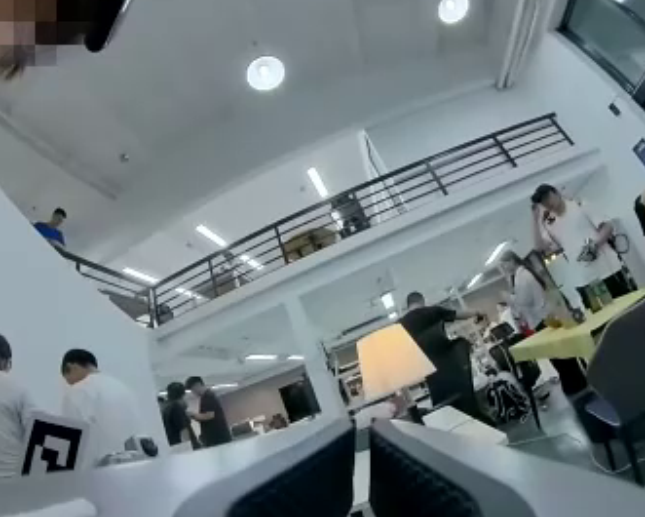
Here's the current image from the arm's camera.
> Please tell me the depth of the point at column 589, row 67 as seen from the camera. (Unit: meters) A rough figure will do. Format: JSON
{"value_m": 2.79}
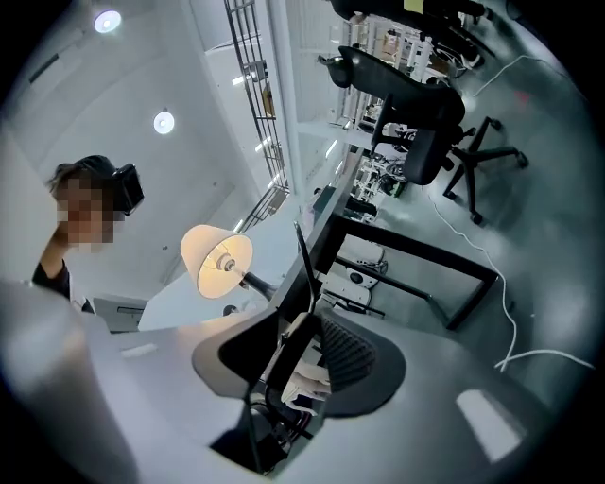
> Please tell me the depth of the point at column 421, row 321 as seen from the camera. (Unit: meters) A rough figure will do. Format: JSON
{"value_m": 0.65}
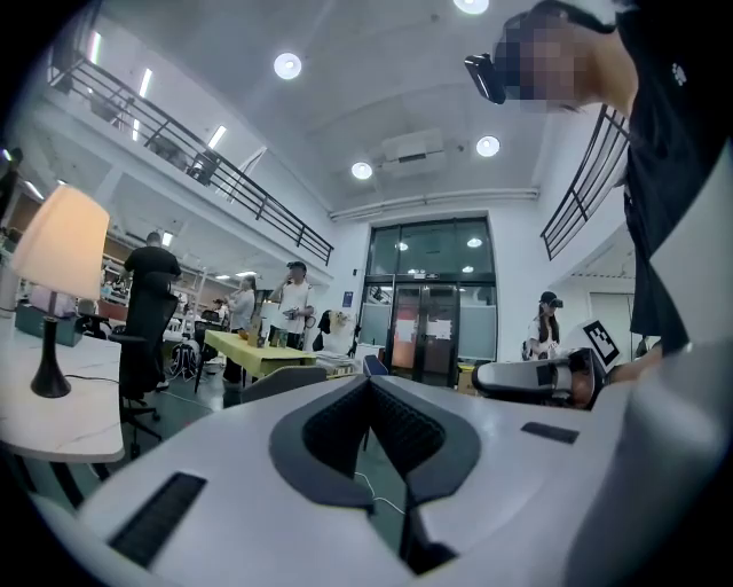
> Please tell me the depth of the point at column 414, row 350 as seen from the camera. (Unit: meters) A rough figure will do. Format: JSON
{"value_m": 3.93}
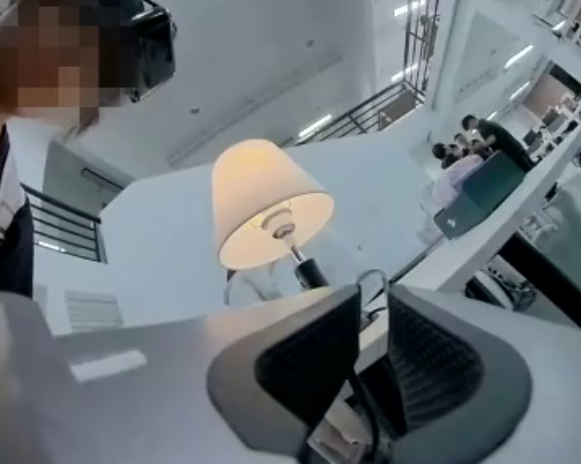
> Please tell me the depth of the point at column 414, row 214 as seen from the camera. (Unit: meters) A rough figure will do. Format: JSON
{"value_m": 1.94}
